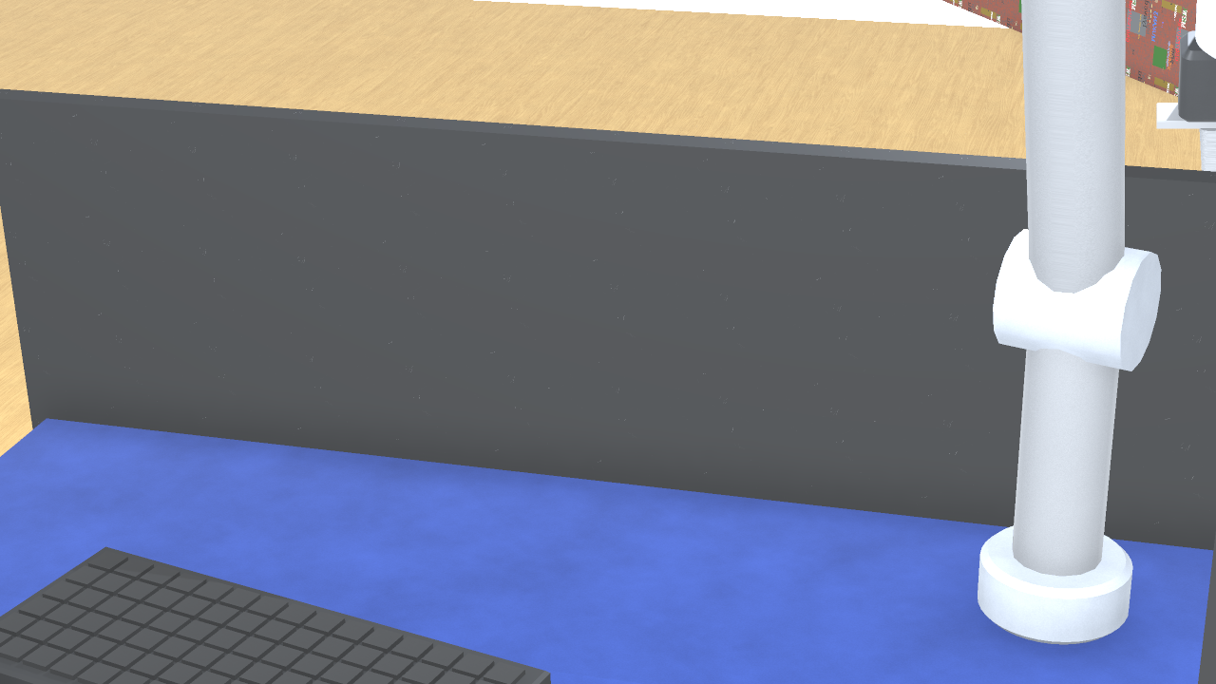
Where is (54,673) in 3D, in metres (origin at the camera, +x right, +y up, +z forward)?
(-0.291, -0.174, 1.065)

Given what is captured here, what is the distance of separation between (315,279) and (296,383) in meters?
0.08

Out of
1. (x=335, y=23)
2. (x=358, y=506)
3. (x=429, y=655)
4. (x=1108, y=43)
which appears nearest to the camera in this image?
(x=1108, y=43)

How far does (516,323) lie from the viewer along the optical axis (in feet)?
4.13

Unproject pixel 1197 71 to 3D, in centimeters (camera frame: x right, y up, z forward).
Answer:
(36.6, 16.8, 125.9)

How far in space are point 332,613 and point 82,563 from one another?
0.537 feet

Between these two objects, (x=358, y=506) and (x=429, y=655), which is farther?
(x=358, y=506)

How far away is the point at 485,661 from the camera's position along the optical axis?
1.06 metres

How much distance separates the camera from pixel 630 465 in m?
1.28

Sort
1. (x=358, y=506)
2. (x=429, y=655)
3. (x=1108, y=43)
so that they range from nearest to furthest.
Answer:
(x=1108, y=43), (x=429, y=655), (x=358, y=506)

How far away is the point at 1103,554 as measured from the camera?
1.12m

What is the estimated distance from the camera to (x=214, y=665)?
3.497 feet

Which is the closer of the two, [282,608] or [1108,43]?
[1108,43]

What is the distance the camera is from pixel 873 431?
1.22m

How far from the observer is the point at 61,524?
1245 mm

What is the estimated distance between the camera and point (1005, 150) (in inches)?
166.42

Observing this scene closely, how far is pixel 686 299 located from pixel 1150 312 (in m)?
0.29

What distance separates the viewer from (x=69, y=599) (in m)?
1.13

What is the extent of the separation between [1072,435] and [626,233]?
0.30m

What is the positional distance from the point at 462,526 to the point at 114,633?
230 millimetres

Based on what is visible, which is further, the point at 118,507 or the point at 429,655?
the point at 118,507

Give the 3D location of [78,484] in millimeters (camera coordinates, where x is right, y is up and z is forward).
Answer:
(-338, -91, 1294)

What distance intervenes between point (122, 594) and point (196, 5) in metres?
4.55
